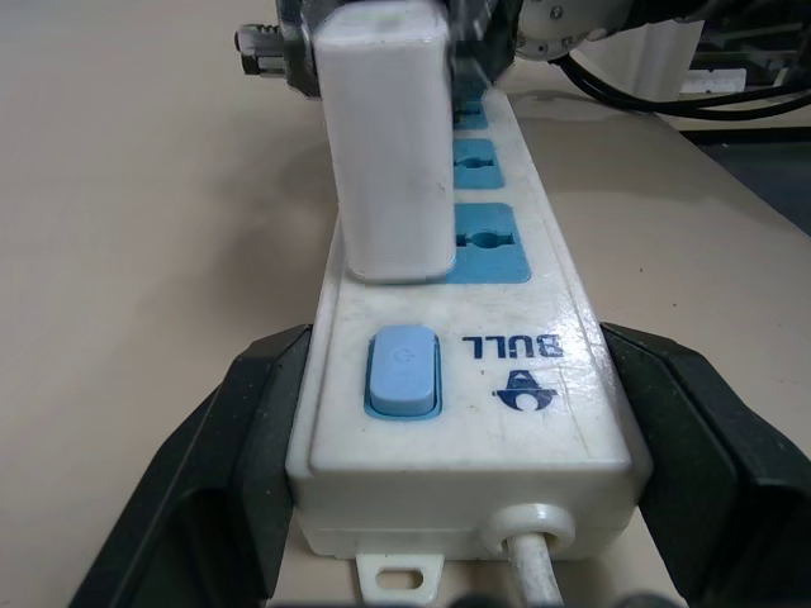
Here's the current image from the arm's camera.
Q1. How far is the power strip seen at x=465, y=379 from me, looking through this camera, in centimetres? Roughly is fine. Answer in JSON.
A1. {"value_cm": 9}

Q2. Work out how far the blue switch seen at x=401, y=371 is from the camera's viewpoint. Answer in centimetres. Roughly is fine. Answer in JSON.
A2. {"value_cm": 8}

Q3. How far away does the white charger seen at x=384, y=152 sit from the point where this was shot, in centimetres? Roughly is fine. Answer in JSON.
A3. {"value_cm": 8}

